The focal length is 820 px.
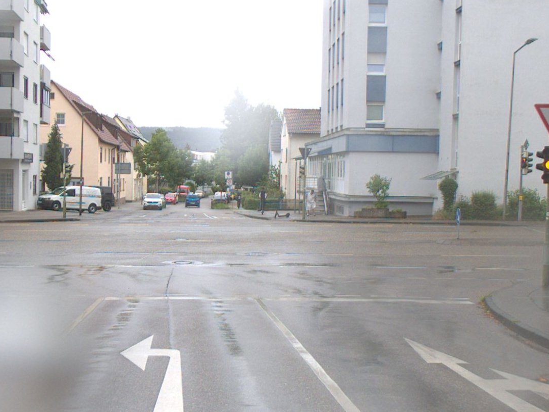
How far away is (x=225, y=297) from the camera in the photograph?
51.7 ft

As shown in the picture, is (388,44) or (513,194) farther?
(388,44)

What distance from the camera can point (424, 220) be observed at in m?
42.7

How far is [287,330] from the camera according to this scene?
433 inches

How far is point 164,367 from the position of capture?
26.9 ft

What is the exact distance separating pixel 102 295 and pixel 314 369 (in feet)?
28.5

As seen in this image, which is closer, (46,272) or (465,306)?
(465,306)

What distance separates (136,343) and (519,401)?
14.9 ft

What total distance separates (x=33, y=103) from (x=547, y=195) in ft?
110

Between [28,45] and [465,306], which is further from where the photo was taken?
[28,45]

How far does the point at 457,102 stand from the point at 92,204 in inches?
1072

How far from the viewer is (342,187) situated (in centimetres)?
5365

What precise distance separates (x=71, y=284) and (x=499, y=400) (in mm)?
12857

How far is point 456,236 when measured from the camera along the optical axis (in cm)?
3318

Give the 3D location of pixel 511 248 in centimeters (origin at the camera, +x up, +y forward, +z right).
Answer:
(-144, 3027, 845)

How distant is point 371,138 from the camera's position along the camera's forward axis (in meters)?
50.3

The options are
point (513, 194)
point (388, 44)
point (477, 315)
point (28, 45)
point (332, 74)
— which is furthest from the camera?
point (332, 74)

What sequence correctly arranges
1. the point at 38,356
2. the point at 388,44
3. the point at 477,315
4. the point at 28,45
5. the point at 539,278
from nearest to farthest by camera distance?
1. the point at 38,356
2. the point at 477,315
3. the point at 539,278
4. the point at 388,44
5. the point at 28,45

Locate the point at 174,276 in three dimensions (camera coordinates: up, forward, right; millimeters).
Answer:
(-1719, 20882, -2561)

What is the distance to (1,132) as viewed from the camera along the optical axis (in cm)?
5083

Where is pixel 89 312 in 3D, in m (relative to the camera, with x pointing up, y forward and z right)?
(-1.64, 13.09, -2.98)

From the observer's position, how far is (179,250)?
28.5 meters

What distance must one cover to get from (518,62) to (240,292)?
3337cm
